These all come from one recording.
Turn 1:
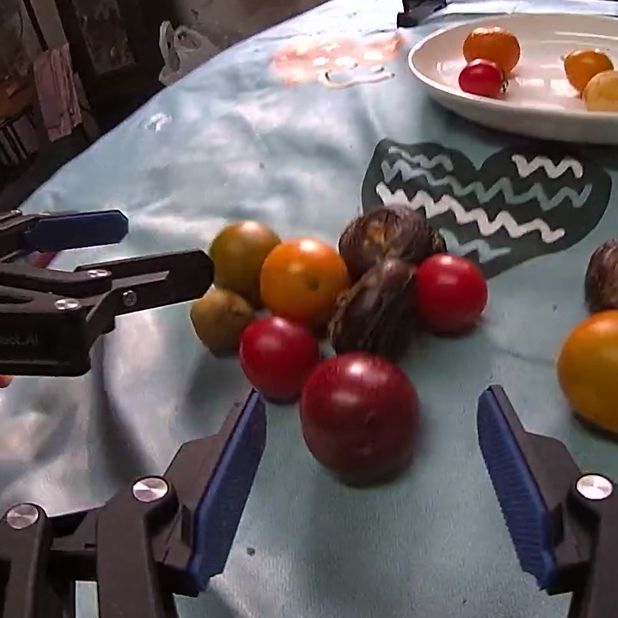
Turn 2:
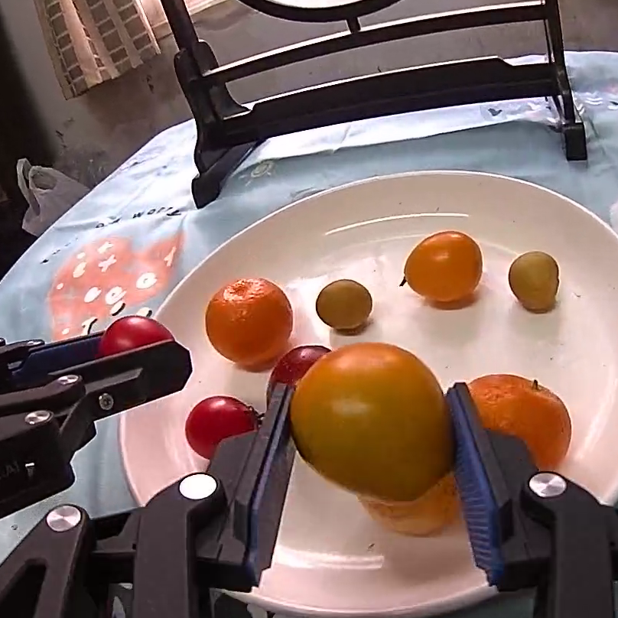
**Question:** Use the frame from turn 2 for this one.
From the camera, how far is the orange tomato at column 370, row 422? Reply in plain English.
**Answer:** In camera coordinates, the orange tomato at column 370, row 422 has a depth of 10.0cm.

